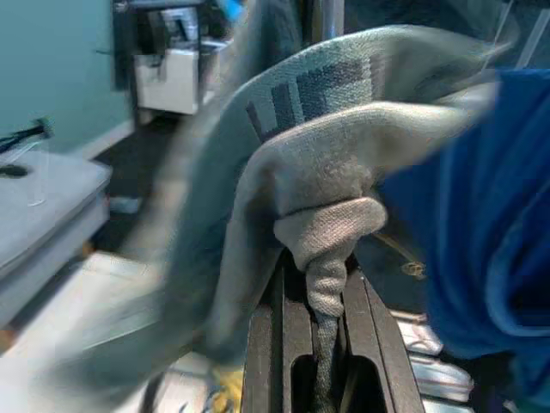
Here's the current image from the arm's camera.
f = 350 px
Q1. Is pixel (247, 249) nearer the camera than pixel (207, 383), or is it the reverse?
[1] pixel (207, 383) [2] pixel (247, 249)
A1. [2]

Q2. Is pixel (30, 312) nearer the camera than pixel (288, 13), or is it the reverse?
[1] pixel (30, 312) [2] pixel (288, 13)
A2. [2]

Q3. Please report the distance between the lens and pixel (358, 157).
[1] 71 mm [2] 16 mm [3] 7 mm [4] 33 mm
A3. [1]

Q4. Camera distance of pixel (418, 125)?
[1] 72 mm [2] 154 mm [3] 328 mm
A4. [1]

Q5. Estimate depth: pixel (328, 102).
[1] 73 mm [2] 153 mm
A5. [1]

